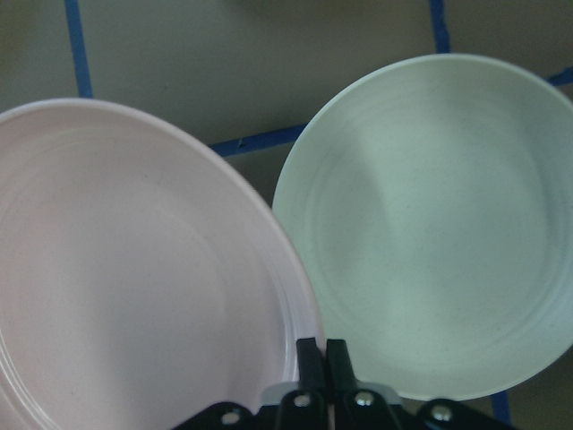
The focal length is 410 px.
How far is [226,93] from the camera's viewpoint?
0.285m

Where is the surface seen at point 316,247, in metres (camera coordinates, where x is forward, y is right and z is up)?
(0.262, 0.016, -0.021)

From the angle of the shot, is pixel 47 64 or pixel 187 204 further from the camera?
pixel 47 64

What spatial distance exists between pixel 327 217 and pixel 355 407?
6.34 inches

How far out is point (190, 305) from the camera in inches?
7.10

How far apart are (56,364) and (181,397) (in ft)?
0.208

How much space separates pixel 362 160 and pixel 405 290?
0.283 ft

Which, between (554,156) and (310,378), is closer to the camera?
(310,378)

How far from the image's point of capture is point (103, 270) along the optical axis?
18.3cm

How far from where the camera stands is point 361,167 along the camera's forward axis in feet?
0.860

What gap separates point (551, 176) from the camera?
0.246 m

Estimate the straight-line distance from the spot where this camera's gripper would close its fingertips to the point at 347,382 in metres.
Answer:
0.036

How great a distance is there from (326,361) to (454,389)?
0.469 ft

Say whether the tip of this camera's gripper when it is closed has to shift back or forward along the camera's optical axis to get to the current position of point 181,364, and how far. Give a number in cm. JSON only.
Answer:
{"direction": "forward", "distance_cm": 2.4}

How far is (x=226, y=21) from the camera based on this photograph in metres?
0.287

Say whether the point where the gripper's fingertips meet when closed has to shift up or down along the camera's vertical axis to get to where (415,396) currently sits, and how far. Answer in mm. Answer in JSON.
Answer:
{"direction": "down", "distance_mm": 51}

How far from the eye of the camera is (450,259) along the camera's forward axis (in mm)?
261

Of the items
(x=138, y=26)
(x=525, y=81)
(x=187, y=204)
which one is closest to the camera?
(x=187, y=204)

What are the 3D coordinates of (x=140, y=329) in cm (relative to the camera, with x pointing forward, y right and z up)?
(18.5, -6.7, -5.1)

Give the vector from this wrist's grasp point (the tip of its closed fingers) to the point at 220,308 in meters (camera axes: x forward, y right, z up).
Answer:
(0.018, -0.042, 0.018)

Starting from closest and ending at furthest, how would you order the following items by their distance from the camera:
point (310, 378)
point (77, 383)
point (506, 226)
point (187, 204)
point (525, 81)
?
point (310, 378), point (187, 204), point (77, 383), point (525, 81), point (506, 226)

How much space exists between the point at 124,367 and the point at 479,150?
0.232 metres

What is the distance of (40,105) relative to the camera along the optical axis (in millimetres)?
156

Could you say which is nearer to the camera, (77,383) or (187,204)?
(187,204)

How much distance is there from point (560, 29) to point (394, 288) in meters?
0.202

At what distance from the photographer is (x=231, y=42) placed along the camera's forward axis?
0.285 metres

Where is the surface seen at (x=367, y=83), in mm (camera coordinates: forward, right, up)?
(241, 45, 76)
